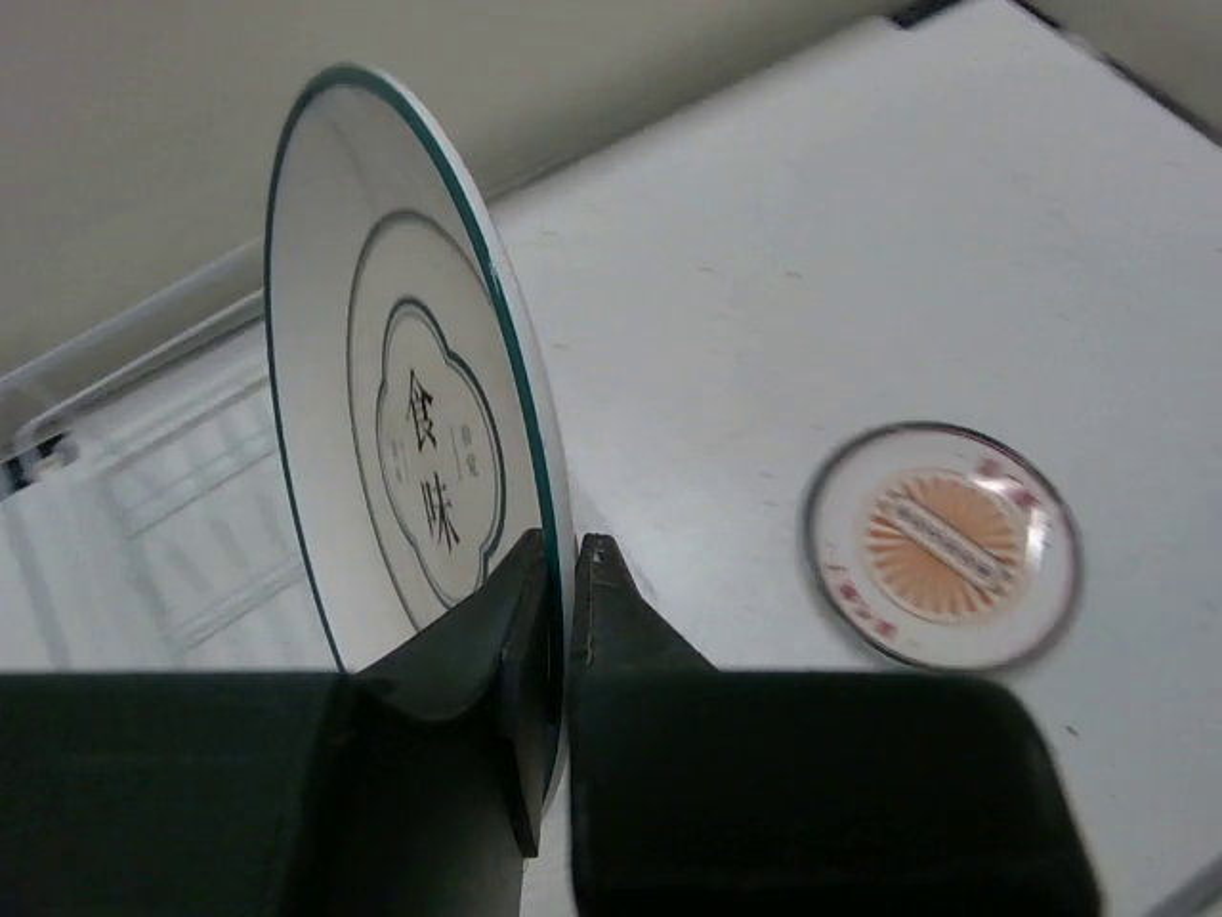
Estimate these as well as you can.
Q: Is the plate at (940, 543)'s width bigger than 5 inches? Reply YES or NO.
A: YES.
Q: Calculate the distance from the dish rack at (149, 554) to the plate at (940, 543).
A: Around 23.0 inches.
Q: depth of the dish rack
A: Around 22.5 inches.
